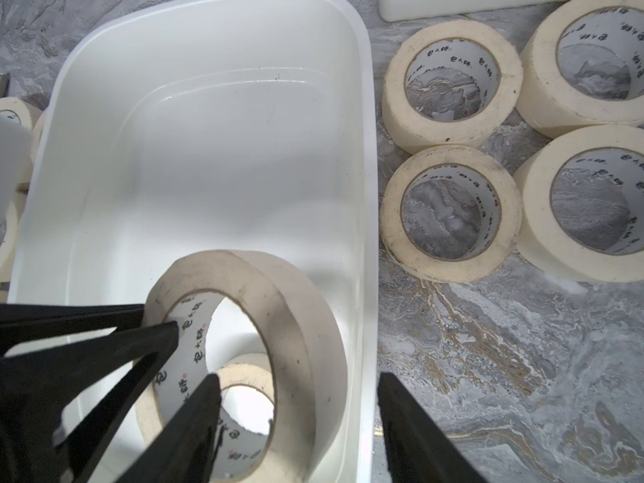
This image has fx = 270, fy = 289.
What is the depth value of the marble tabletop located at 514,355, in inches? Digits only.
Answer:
10
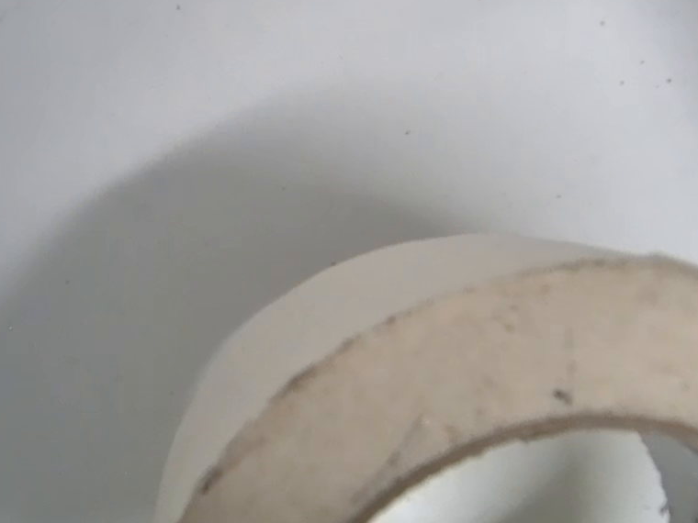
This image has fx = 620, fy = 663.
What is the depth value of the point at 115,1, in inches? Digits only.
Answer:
5
